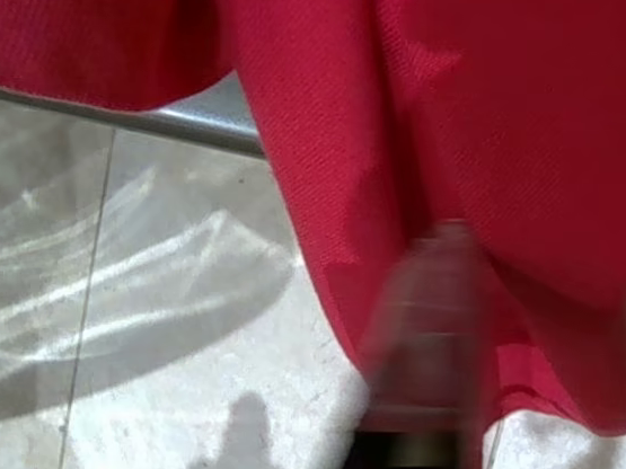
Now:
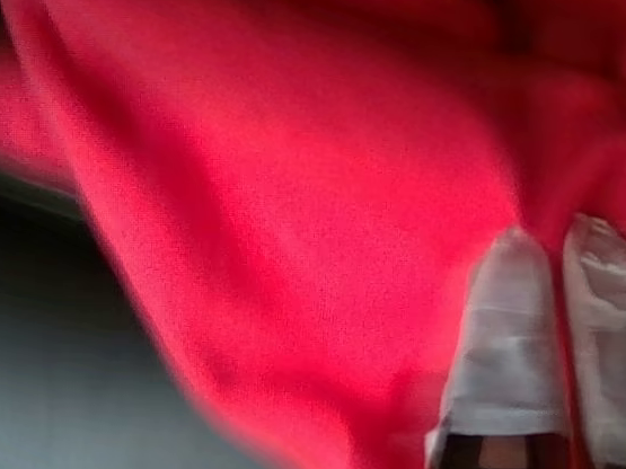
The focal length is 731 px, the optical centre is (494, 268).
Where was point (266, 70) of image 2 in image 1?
out of view
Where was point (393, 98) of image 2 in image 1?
out of view
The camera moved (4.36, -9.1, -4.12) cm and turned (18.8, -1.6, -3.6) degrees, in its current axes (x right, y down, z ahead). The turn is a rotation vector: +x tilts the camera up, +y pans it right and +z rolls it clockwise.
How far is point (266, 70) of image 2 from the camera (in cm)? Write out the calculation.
Same point in image 1: out of view, so can't triangulate
Depth ≈ 12.3 cm
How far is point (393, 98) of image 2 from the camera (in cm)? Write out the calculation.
Same point in image 1: out of view, so can't triangulate
Depth ≈ 12.3 cm
